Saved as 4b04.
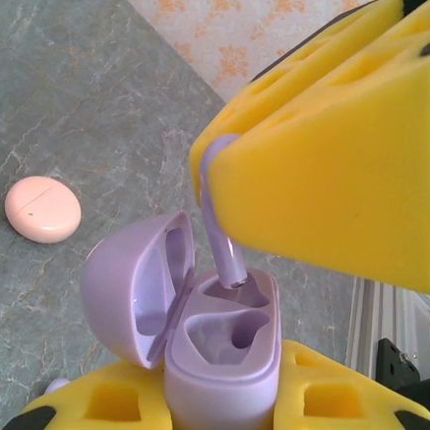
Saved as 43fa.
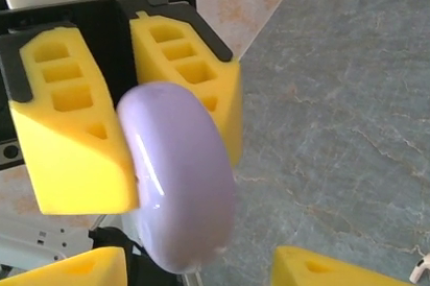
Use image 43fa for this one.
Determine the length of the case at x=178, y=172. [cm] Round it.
4 centimetres

